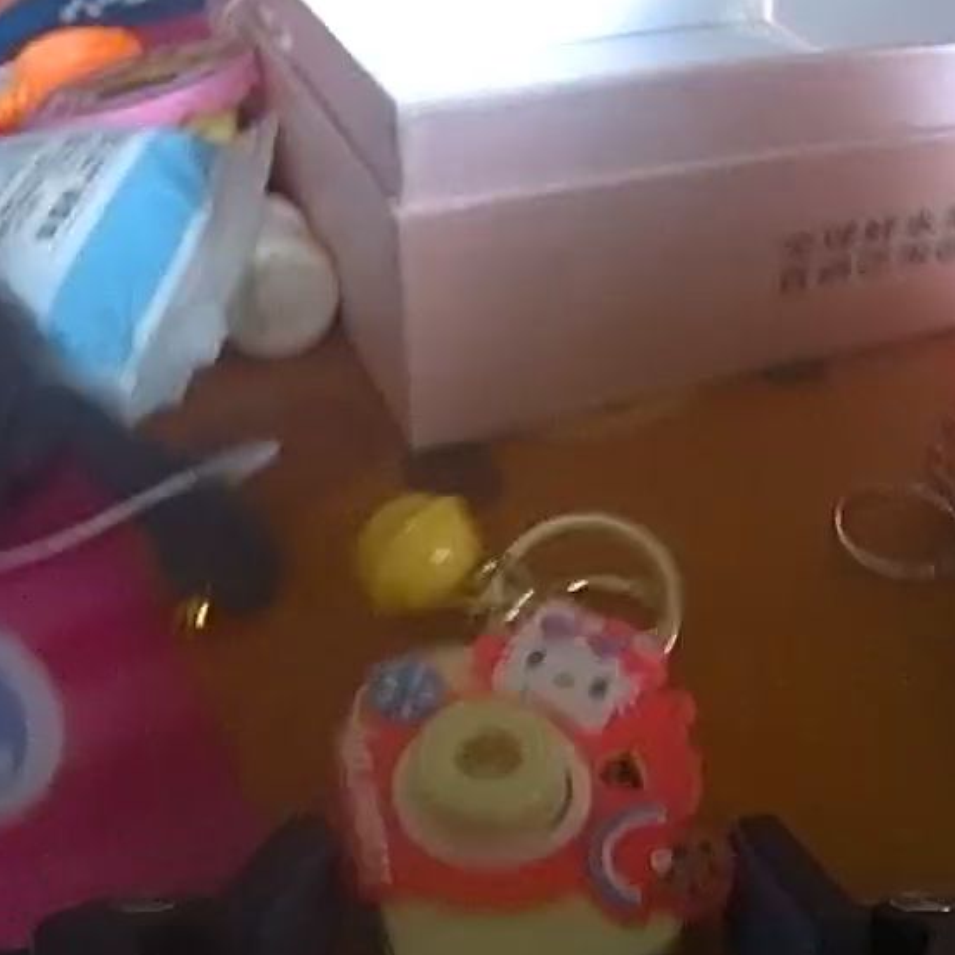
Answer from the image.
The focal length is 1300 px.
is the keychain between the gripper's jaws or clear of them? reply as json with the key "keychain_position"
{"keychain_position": "between the jaws"}
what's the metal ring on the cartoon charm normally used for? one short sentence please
it's for holding keys or clipping the charm onto a bag.
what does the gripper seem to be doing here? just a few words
picking up a red and yellow keychain
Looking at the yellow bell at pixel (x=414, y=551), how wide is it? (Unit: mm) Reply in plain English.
My estimate is 22mm.
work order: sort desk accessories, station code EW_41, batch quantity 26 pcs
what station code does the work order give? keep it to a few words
station code EW_41
